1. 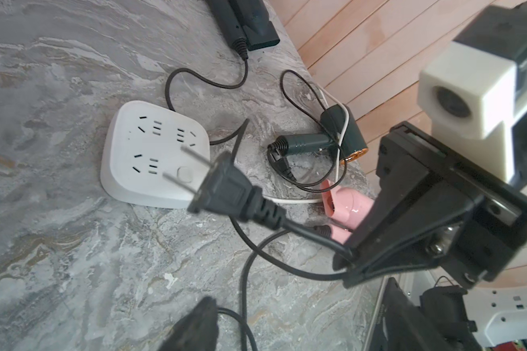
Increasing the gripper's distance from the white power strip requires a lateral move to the right.
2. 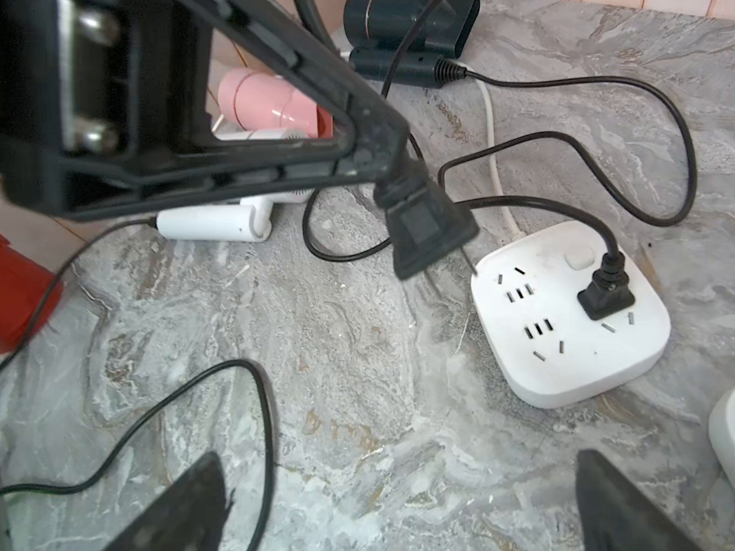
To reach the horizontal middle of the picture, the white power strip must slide left.
